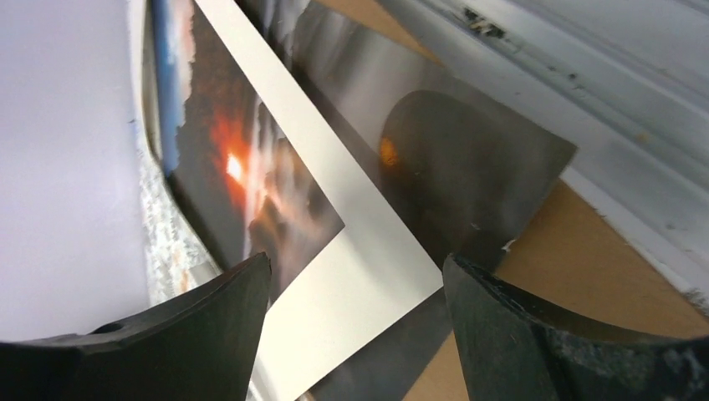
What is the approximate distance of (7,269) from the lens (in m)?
0.543

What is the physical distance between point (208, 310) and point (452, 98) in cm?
11.6

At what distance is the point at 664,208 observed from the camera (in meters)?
0.124

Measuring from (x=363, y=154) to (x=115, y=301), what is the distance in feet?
2.649

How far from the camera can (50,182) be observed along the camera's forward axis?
493 mm

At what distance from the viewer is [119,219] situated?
617mm

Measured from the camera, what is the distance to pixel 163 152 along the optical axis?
1.445ft

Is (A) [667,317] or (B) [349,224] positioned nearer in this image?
(A) [667,317]

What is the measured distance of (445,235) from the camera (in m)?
0.166

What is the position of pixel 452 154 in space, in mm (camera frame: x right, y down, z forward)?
(40, -21, 152)

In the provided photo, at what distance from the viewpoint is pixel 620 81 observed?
0.412 ft

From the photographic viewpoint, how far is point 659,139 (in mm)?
123

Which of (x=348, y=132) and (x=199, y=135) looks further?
(x=199, y=135)

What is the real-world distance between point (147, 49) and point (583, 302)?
1.453 feet

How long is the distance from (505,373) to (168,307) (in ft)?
0.247

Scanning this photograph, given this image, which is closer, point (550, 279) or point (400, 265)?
point (550, 279)

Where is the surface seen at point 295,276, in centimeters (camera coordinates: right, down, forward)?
(-4.9, 5.5, 28.1)

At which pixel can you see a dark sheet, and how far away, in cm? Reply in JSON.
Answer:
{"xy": [452, 159], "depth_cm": 15.2}
